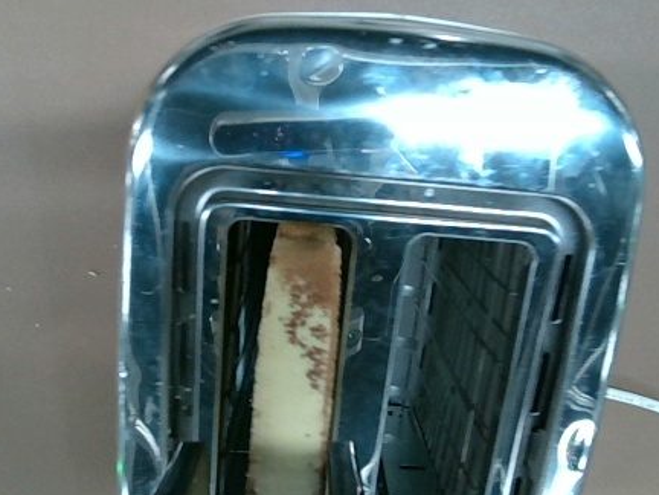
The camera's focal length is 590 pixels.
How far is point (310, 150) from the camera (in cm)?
15.9
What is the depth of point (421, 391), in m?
0.311
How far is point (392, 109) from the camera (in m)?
0.157
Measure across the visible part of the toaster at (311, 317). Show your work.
Actual size ≈ 14.8 cm
Edge pixels: (122, 308), (617, 333)
Size in the image = √((617 - 122)² + (333 - 308)²) = 496 px
